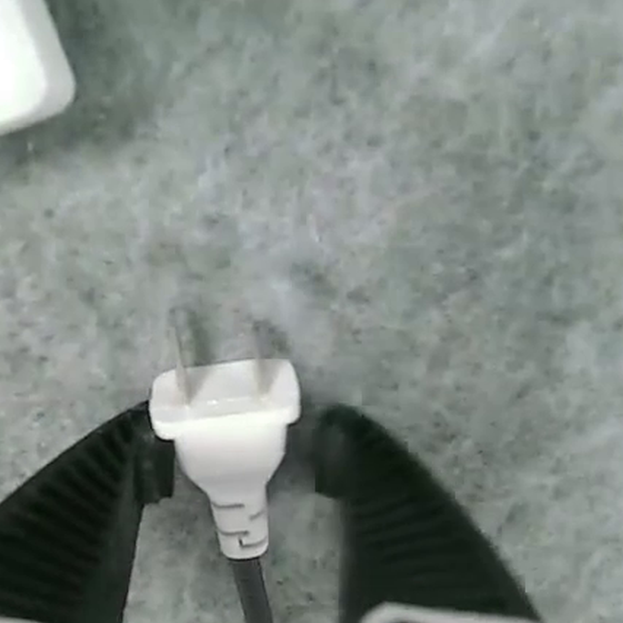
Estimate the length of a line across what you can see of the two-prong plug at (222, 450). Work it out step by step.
Real size ≈ 3.6 cm
Edges: (220, 550), (225, 362)
Size in pixels = √((225 − 220)² + (550 − 362)²) = 188 px
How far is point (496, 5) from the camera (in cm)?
9.8
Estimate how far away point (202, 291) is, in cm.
11.0
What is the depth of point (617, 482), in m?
0.142
